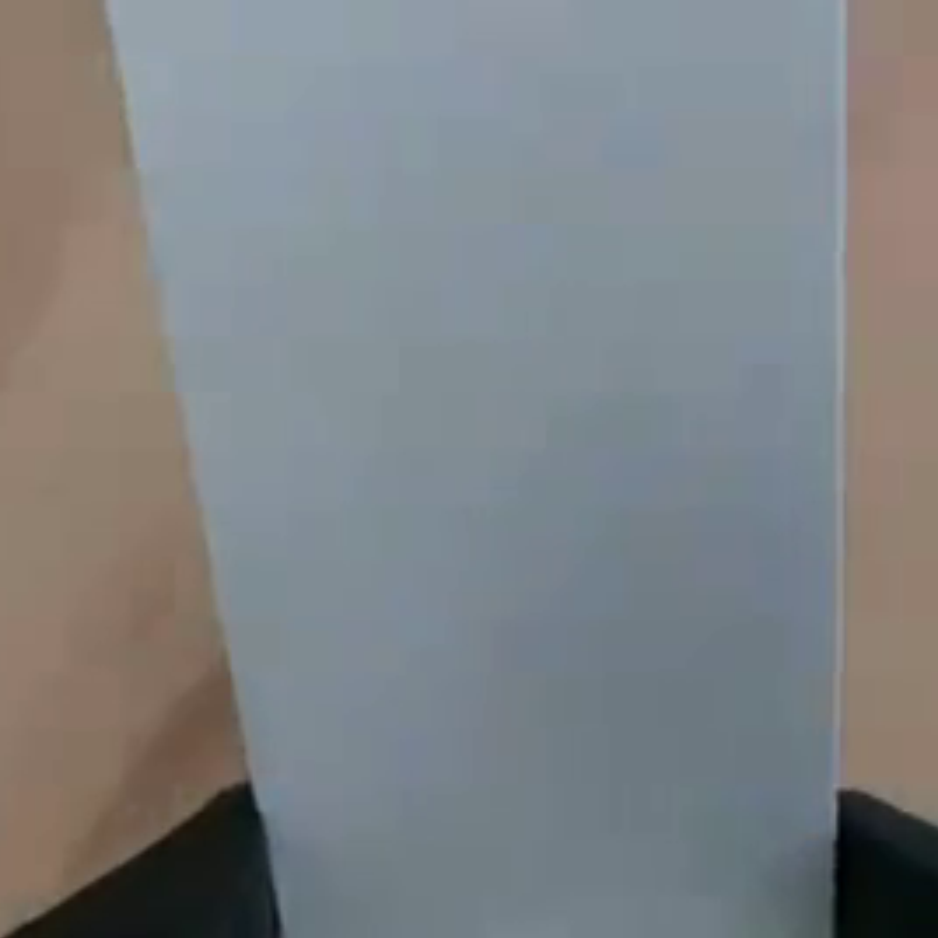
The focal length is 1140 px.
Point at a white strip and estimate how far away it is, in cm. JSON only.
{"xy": [495, 194], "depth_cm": 7.5}
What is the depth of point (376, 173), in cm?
7.5
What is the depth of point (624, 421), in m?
0.081
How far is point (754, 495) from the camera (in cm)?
8.3
